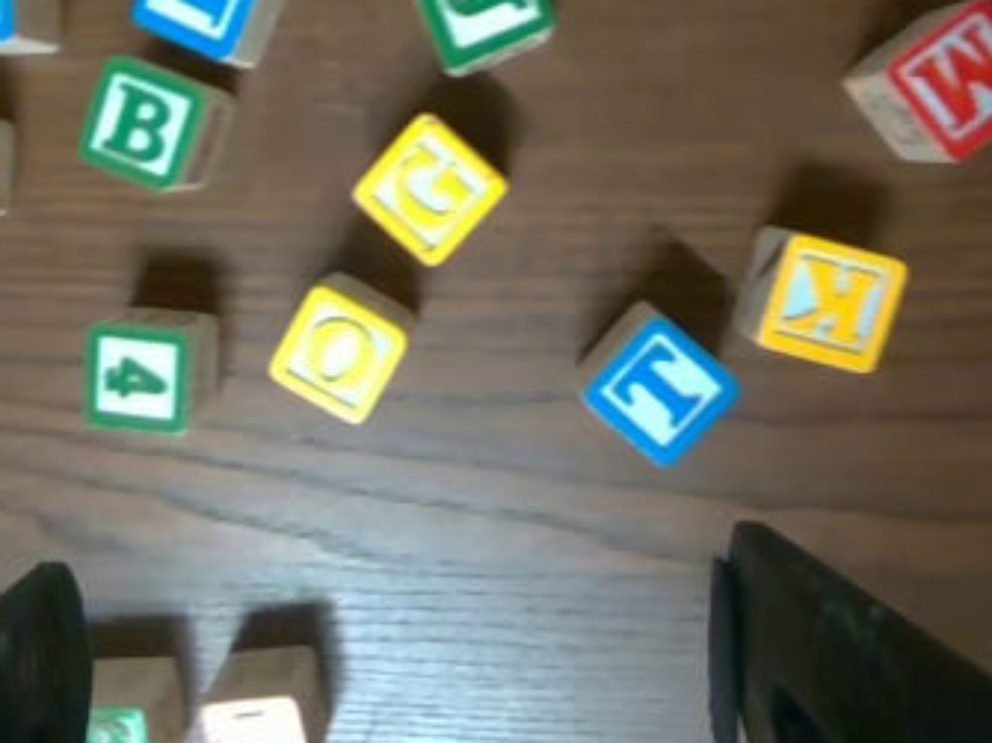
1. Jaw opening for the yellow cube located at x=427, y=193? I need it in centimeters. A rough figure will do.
around 3 cm
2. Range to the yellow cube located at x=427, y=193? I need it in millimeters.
around 255 mm
